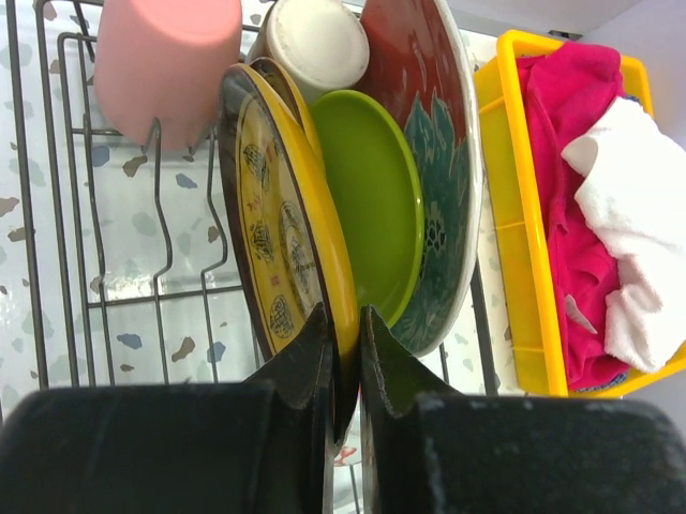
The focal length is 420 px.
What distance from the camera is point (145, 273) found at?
0.29 meters

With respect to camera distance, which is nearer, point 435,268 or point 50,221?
point 435,268

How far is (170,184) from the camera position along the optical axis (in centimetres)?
30.5

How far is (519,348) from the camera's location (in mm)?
430

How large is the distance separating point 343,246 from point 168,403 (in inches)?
3.28

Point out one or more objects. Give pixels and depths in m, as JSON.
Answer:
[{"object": "yellow plate", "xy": [273, 225], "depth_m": 0.204}, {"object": "dish rack", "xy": [157, 203], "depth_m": 0.299}]

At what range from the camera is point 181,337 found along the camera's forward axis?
0.30 m

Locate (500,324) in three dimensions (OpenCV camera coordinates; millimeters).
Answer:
(155, 64, 441)

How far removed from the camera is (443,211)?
0.714ft

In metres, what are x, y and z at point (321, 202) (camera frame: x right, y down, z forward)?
(-0.008, -0.016, 0.110)

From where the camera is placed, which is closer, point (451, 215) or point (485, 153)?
point (451, 215)

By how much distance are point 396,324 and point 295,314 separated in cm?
6.8

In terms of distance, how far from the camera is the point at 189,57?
20.2 cm

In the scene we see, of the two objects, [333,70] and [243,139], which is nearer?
[243,139]

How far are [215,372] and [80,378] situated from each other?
84 mm

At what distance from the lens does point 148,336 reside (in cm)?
28.8

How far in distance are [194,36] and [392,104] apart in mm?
120

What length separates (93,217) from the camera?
28.0cm
